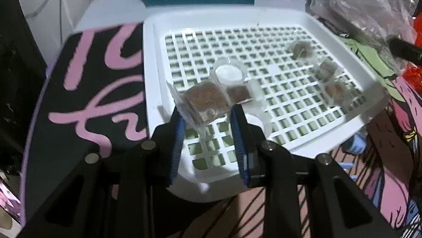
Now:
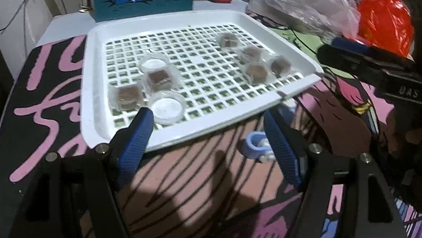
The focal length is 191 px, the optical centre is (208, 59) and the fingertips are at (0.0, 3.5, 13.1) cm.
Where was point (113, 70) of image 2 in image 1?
[179, 75]
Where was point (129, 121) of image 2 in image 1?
[208, 145]
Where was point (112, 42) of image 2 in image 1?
[173, 36]
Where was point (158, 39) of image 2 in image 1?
[226, 38]
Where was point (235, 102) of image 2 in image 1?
[315, 127]
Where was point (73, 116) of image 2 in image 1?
[130, 132]
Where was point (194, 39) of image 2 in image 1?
[265, 42]
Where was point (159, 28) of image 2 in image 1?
[225, 23]
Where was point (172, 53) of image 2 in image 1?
[245, 58]
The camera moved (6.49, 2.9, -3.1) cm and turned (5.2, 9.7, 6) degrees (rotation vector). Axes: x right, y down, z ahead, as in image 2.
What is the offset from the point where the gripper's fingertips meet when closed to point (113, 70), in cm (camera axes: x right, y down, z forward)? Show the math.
In image 1: (179, 75)
Lens distortion: too large to triangulate
Depth: about 24.4 cm
Right of the camera: about -13.4 cm
Down from the camera: about 1.6 cm
From the fingertips = (right, down, depth) - fingertips = (-13.4, 1.6, 24.4) - (0.0, 3.5, 13.1) = (-13.4, -1.9, 11.3) cm
Between the fingers? no
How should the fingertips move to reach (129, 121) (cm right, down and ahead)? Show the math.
In image 1: (208, 145)
Lens distortion: too large to triangulate
Depth: about 18.2 cm
Right of the camera: about -8.3 cm
Down from the camera: about 6.5 cm
From the fingertips = (right, down, depth) - fingertips = (-8.3, 6.5, 18.2) - (0.0, 3.5, 13.1) = (-8.3, 3.0, 5.1) cm
Between the fingers? no
